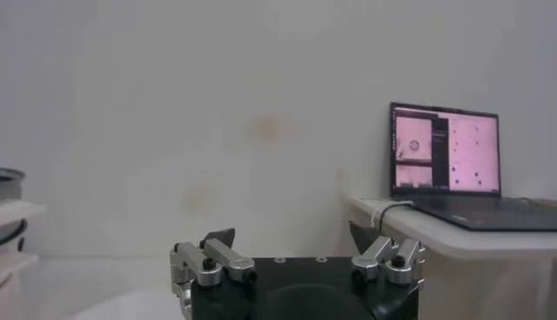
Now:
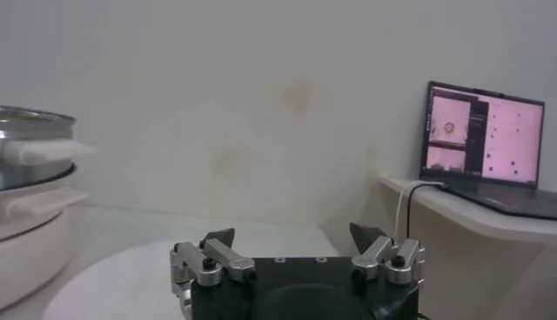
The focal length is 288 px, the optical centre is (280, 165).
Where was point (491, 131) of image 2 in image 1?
[453, 146]
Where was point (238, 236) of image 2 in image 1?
hidden
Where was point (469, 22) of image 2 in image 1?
[421, 45]
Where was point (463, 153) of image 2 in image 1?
[429, 169]
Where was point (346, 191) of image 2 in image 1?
[321, 216]
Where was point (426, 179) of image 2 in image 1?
[396, 198]
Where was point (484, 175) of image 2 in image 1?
[451, 188]
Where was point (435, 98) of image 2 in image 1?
[398, 118]
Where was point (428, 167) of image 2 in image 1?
[398, 185]
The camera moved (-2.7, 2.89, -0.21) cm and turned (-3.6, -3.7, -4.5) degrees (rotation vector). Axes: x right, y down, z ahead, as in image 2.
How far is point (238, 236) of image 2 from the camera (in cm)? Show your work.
Same point in image 1: hidden, so can't triangulate
Depth ~ 62.9 cm
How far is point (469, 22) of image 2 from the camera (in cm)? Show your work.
Same point in image 1: (421, 45)
Lens distortion: small
With the camera's turn undone = (421, 45) rotated by (3.6, 3.7, 4.5) degrees = (460, 31)
Shift in x = 460 - 469 = -9 px, too small to triangulate
Depth ~ 76.2 cm
